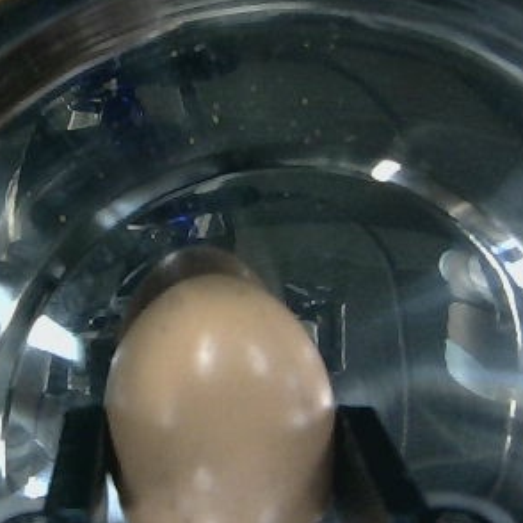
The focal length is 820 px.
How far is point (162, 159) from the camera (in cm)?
17.0
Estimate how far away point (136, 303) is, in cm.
17.0
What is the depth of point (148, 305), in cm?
16.1
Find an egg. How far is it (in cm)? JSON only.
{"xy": [216, 397], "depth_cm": 13.7}
